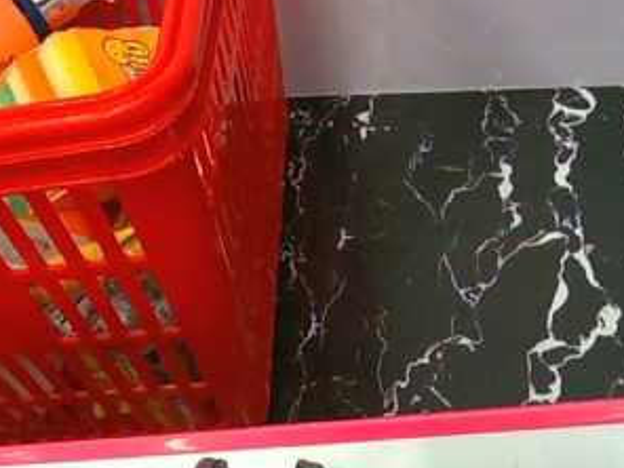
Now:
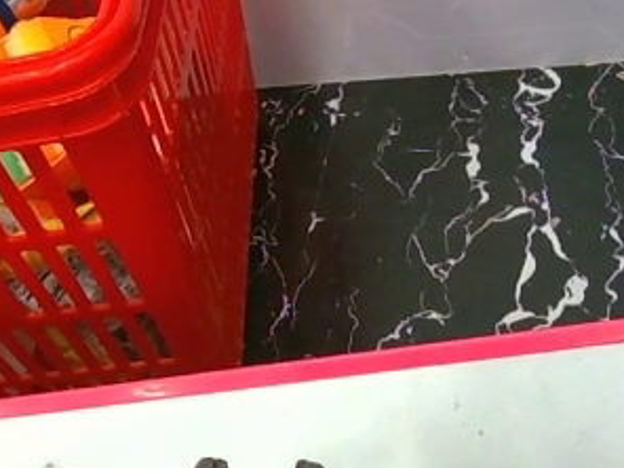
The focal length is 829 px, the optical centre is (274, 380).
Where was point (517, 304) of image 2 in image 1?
[549, 332]
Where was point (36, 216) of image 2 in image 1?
[76, 244]
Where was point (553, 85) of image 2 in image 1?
[588, 106]
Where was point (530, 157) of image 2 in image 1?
[563, 180]
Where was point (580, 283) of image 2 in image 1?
[613, 313]
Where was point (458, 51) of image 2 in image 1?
[492, 68]
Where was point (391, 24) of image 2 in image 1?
[425, 38]
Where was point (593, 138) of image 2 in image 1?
out of view
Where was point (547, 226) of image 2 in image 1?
[580, 253]
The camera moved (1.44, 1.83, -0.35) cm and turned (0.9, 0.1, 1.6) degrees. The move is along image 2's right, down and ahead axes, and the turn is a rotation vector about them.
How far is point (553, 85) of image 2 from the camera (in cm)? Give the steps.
Match in image 1: (588, 106)
Lens distortion: small
With the camera's turn undone = (588, 106) rotated by (-0.9, -0.1, -1.6) degrees = (577, 112)
Disparity in y = 112 − 85 = 27 px
Pixels from centre = 112 − 380 = -268 px
Depth = (focal length × move down − pixels from centre × move ahead) ÷ disparity = (829 × 1.83 − (-268) × (-0.35)) ÷ 27 = (1517.07 − 93.8) ÷ 27 = 1423.27 ÷ 27 = 52.7 cm
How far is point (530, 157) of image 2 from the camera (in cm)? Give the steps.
Match in image 1: (563, 180)
Lens distortion: small
With the camera's turn undone = (563, 180) rotated by (-0.9, -0.1, -1.6) degrees = (555, 186)
Disparity in y = 186 − 157 = 29 px
Pixels from centre = 186 − 380 = -194 px
Depth = (focal length × move down − pixels from centre × move ahead) ÷ disparity = (829 × 1.83 − (-194) × (-0.35)) ÷ 29 = (1517.07 − 67.9) ÷ 29 = 1449.17 ÷ 29 = 50.0 cm
